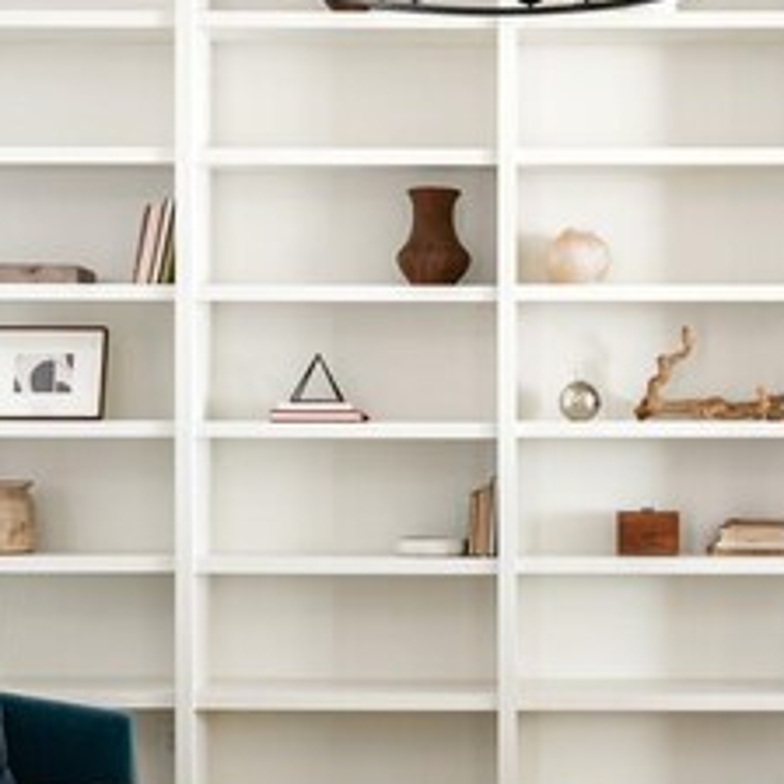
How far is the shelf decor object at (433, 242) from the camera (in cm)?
506.6
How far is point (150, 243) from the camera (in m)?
5.016
